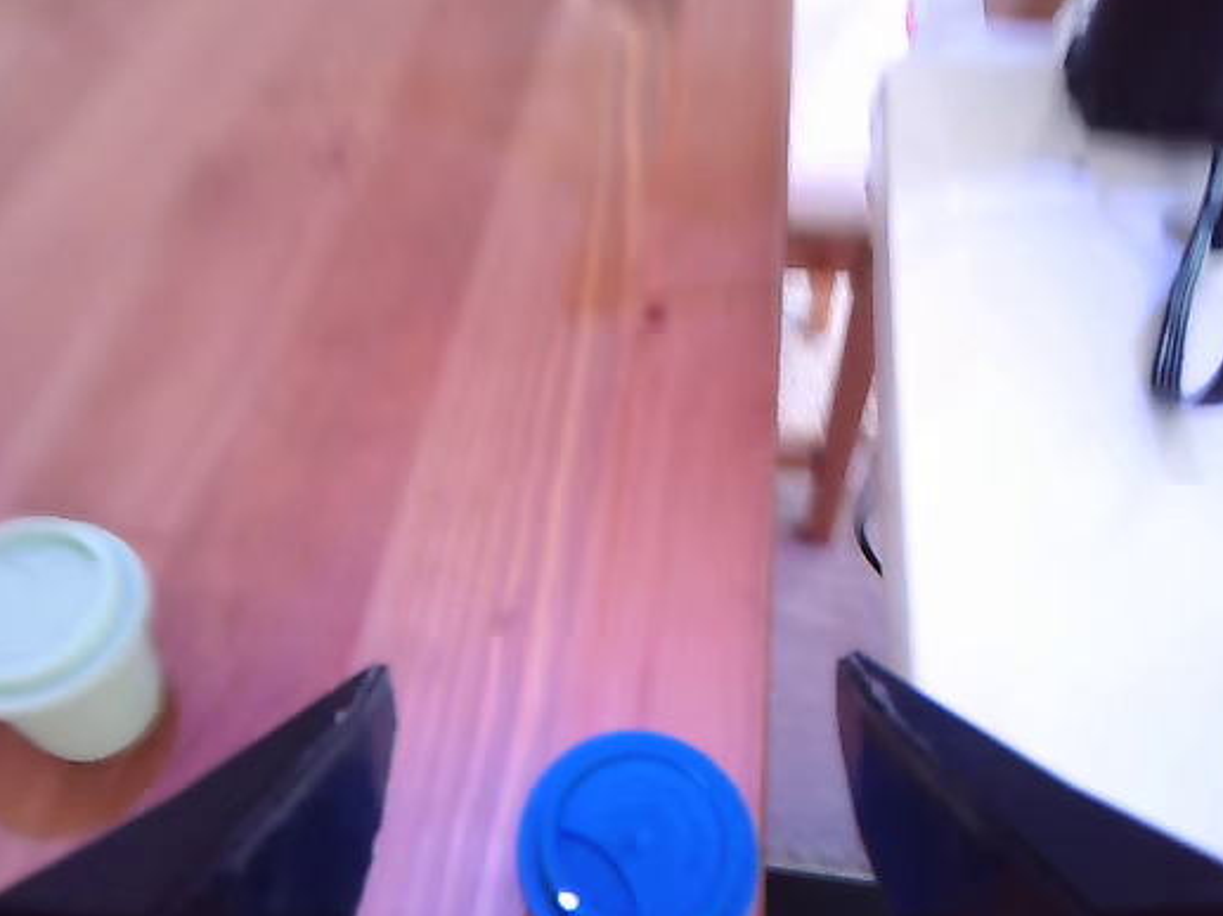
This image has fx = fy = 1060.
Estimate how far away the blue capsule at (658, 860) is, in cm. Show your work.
Real size ≈ 3.6 cm
Endpoints: (519, 860), (758, 860)
Size in the image = 758 - 519 = 239 px
Depth = focal length · real size / size in the image = 1060 · 3.6 / 239 = 16.0 cm
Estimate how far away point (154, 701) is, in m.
0.208
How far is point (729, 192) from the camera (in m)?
0.322
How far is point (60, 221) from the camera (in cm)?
30.3
